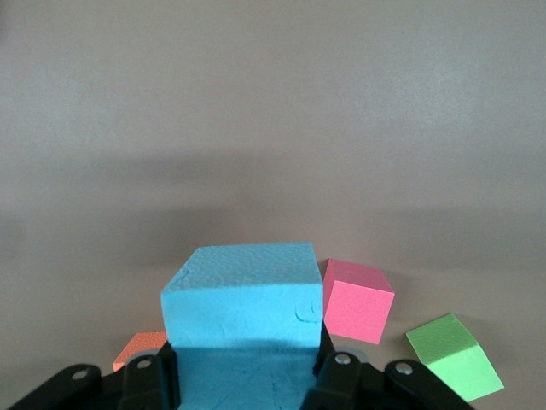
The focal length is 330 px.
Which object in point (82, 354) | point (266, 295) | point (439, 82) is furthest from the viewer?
point (82, 354)

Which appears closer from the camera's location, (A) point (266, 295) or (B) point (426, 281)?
(A) point (266, 295)

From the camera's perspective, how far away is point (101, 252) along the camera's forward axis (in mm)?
395

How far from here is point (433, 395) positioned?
92mm

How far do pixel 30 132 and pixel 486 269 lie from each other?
53.5 centimetres

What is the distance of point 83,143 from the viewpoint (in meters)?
0.368

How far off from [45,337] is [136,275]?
16.2 cm

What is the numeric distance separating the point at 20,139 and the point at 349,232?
15.23 inches

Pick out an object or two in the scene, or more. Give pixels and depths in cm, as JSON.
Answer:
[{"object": "light blue block", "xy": [243, 295], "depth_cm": 11.2}, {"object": "green cube", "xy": [452, 354], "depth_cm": 32.6}, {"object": "deep pink-red block", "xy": [357, 298], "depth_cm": 32.3}]

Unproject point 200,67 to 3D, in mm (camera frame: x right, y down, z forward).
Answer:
(-77, -144, 340)

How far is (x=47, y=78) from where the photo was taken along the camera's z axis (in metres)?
0.355

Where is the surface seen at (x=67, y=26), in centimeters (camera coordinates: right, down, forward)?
(-21.7, -18.7, 34.2)

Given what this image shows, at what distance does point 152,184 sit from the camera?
1.219 ft

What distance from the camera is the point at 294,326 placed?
0.373 feet

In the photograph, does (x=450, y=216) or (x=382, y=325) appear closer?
(x=382, y=325)

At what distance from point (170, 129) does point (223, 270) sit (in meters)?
0.268

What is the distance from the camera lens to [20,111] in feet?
1.198

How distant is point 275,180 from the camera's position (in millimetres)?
360
